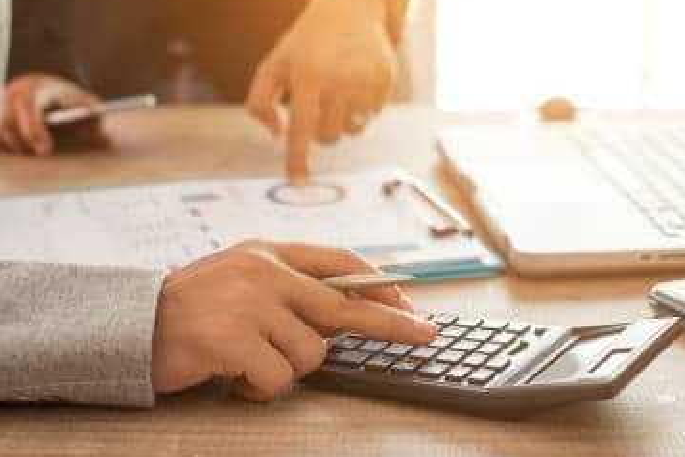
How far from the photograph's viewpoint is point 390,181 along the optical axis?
3.93 ft

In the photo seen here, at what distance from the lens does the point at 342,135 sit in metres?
1.43

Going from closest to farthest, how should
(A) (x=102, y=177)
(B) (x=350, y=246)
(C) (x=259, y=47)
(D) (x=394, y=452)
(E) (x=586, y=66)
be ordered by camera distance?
(D) (x=394, y=452), (B) (x=350, y=246), (A) (x=102, y=177), (C) (x=259, y=47), (E) (x=586, y=66)

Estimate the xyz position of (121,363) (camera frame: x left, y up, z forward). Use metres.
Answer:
(0.12, -0.08, 0.71)

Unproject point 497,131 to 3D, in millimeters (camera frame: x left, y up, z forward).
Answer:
(-160, 100, 1312)

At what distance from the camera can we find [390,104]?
5.54 ft

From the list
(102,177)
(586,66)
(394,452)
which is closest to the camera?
(394,452)

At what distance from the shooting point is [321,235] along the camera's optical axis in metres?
1.06

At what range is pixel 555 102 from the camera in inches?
55.2

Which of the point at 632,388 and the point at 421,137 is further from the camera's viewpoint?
the point at 421,137

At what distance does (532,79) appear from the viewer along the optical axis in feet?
10.6

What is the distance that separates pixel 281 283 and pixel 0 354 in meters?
0.17

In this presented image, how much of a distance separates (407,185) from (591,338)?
42 centimetres

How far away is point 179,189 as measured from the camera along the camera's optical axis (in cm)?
120

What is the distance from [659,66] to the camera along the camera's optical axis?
3.27 meters

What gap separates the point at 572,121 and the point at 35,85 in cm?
63

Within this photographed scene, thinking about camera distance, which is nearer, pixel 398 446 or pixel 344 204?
pixel 398 446

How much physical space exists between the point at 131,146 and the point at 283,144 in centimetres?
17

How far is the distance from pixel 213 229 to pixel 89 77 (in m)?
0.75

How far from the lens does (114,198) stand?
1174 millimetres

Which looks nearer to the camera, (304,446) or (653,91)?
(304,446)

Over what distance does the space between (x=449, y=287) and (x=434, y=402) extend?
0.79ft

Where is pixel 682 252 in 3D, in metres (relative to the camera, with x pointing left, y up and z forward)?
(-0.26, -0.02, 0.98)
